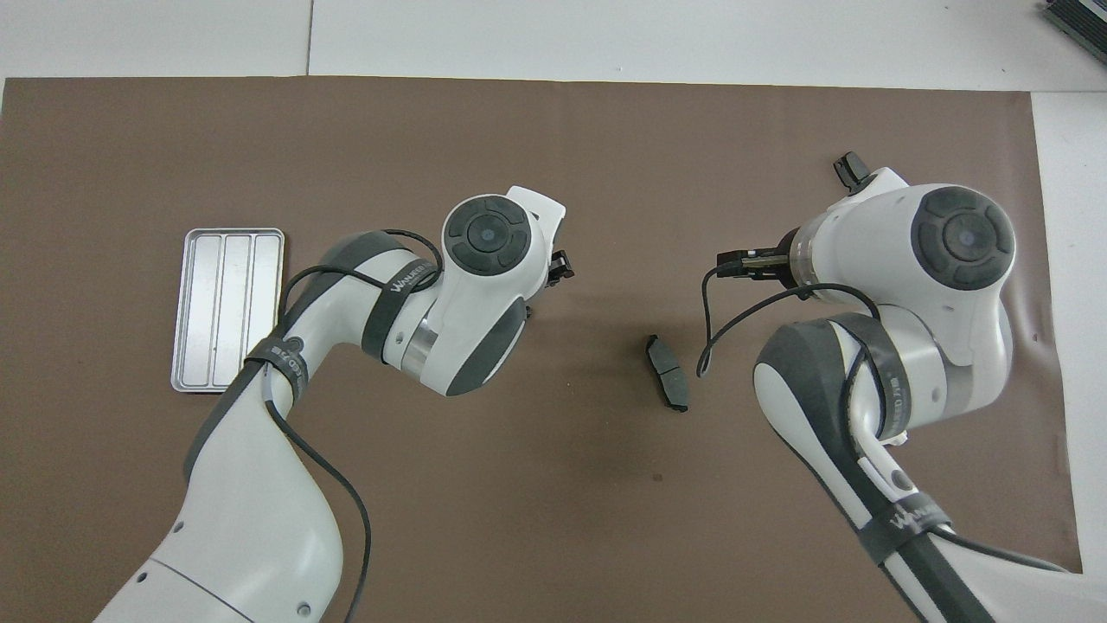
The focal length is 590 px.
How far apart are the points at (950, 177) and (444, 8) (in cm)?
84.2
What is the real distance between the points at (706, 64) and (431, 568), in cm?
86.2
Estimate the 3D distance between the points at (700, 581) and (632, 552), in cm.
10.3
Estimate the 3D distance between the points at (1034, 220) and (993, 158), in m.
0.112
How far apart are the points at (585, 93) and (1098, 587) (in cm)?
81.8
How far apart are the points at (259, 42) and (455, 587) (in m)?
0.882
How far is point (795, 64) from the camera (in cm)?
93.9
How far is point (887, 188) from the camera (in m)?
0.538
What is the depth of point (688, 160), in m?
0.920
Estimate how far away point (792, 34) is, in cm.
95.0
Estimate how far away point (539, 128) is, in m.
0.924
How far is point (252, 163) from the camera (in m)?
0.904
